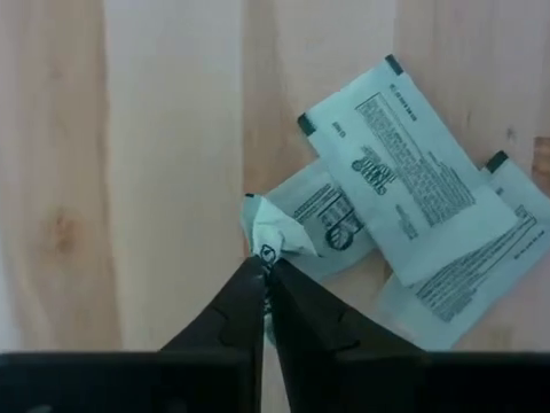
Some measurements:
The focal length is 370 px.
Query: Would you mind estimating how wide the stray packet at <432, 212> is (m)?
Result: Around 0.035 m across.
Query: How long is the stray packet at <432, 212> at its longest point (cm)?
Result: About 6.2 cm, I think.
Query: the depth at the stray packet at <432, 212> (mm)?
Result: Maybe 111 mm.
